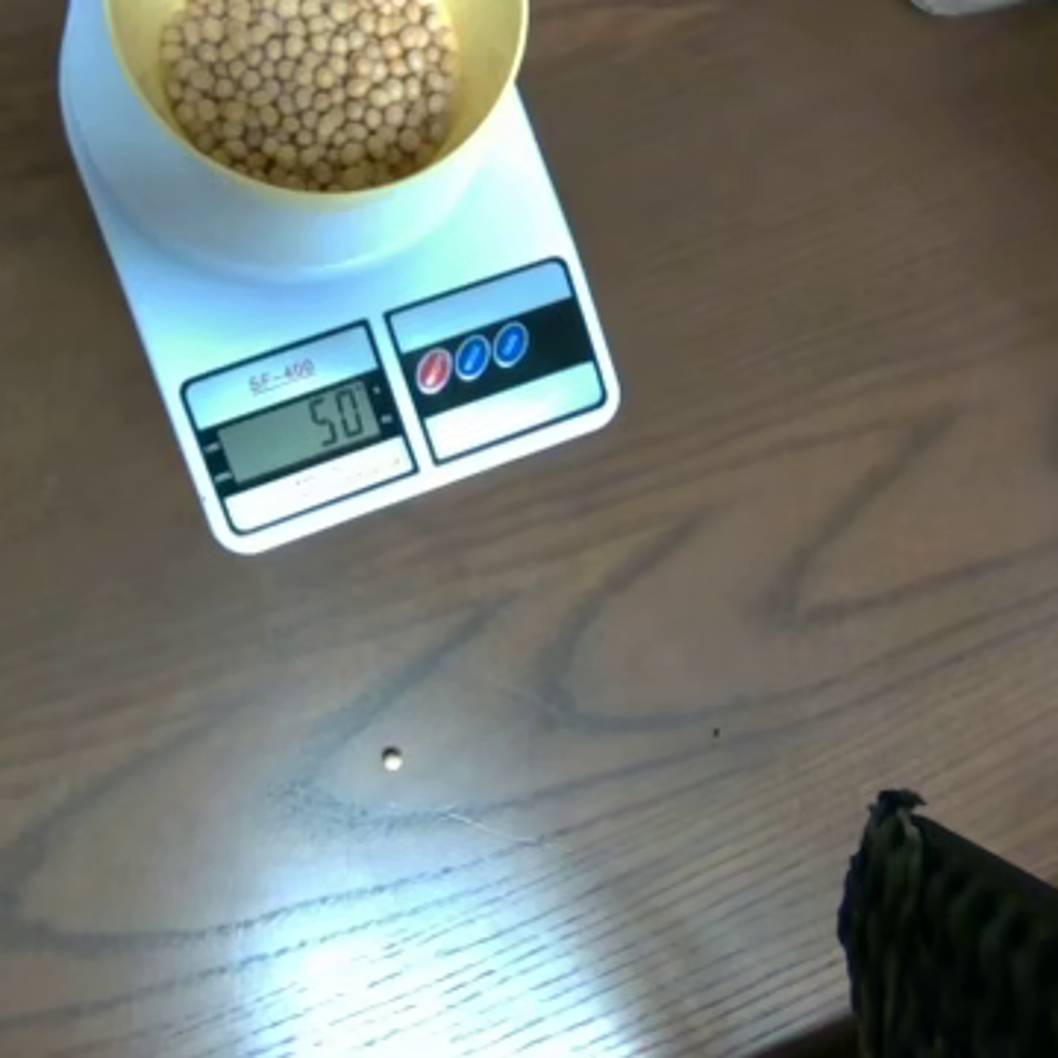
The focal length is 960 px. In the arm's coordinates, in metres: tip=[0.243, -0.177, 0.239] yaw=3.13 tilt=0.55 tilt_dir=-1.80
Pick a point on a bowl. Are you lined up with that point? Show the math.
Bowl: at (489, 63)
Where the gripper would land: (306, 676)
Offset right in the picture ≈ 0.050 m
Offset up in the picture ≈ 0.191 m
Picture right, in the arm's axes = (cos(yaw), sin(yaw)) = (cos(3.13), sin(3.13)) = (-1.000, 0.012)
Picture up, in the arm's axes = (-sin(yaw), cos(yaw)) = (-0.012, -1.000)
Move = offset right × picture right + offset up × picture up = 0.050 × (-1.000, 0.012) + 0.191 × (-0.012, -1.000) = (-0.052, -0.190) m
Goal = tip + move = (0.243, -0.177) + (-0.052, -0.190) = (0.191, -0.367) m
Distance to move = √((-0.052)² + (-0.190)²) = 0.197 m
Lined up (within 0.02 m)? 0.197 ≥ 0.02, so no
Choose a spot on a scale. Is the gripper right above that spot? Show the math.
Scale: at (377, 351)
Where the gripper would land: (306, 676)
Offset right in the picture ≈ 0.022 m
Offset up in the picture ≈ 0.112 m
Picture right, in the arm's axes = (cos(yaw), sin(yaw)) = (cos(3.13), sin(3.13)) = (-1.000, 0.012)
Picture up, in the arm's axes = (-sin(yaw), cos(yaw)) = (-0.012, -1.000)
Move = offset right × picture right + offset up × picture up = 0.022 × (-1.000, 0.012) + 0.112 × (-0.012, -1.000) = (-0.023, -0.112) m
Goal = tip + move = (0.243, -0.177) + (-0.023, -0.112) = (0.220, -0.289) m
Distance to move = √((-0.023)² + (-0.112)²) = 0.114 m
Lined up (within 0.02 m)? 0.114 ≥ 0.02, so no
